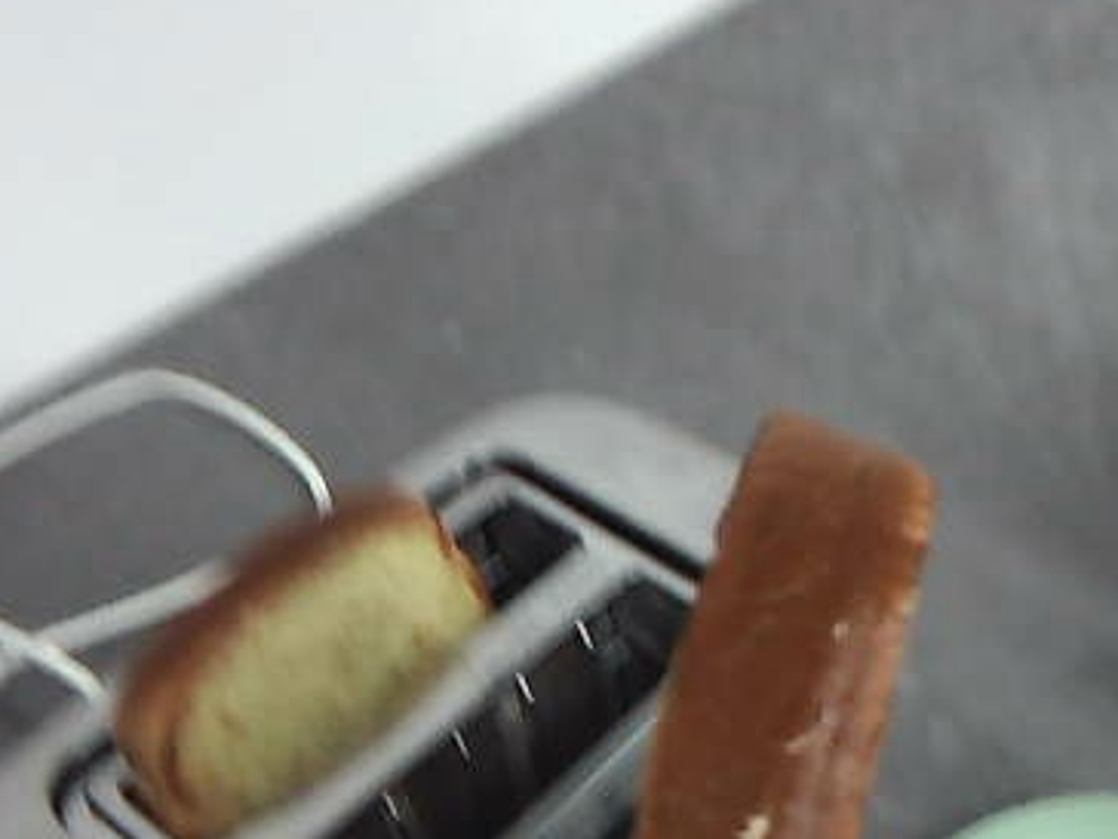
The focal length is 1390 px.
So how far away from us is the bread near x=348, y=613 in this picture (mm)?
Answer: 365 mm
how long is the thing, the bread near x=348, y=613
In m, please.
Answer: 0.098 m
